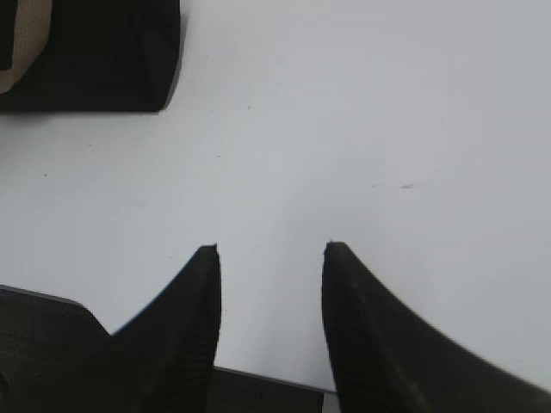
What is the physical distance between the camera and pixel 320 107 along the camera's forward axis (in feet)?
1.314

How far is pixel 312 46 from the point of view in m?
0.439

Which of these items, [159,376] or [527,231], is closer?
[159,376]

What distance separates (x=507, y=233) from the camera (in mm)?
330

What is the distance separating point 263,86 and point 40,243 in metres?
0.241

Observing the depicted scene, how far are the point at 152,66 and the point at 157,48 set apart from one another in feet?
0.053

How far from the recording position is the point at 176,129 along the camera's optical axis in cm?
39.5

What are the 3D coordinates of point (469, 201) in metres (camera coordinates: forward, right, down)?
(0.344, 0.156, 0.009)

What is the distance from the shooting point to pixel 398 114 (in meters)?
0.392

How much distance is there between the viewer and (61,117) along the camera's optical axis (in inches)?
15.84

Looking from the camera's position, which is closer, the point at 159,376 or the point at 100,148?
the point at 159,376

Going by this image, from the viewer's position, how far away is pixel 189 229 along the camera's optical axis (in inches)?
13.65

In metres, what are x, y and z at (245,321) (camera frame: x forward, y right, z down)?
(0.311, -0.023, 0.096)

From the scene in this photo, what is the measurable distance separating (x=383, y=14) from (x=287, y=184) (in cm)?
23.2

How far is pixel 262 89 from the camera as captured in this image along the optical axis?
0.415 m

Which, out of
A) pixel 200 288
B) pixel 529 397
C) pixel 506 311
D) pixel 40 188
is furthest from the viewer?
pixel 40 188

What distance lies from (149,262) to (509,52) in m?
0.396

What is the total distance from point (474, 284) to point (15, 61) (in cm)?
38.8

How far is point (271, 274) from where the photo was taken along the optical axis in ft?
1.069

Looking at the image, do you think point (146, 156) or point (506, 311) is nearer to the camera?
point (506, 311)

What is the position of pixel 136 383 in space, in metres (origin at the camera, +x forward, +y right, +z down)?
(0.060, -0.020, 0.027)

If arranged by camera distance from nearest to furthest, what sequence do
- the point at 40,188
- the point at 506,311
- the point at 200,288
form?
the point at 200,288
the point at 506,311
the point at 40,188

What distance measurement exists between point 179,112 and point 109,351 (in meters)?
0.356
